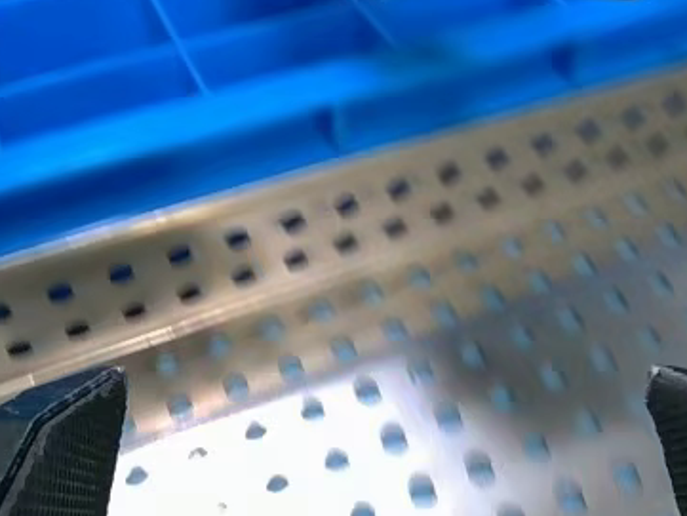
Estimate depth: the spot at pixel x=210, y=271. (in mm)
Approx. 192 millimeters
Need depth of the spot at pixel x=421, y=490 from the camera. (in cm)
Approx. 17.1 centimeters
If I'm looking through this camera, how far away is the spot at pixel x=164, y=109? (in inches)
Approx. 6.7 inches
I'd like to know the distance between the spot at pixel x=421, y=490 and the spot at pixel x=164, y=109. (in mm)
Approx. 105 millimeters
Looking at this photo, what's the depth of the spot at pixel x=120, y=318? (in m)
Approx. 0.189 meters
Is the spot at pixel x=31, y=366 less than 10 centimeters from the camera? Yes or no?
No
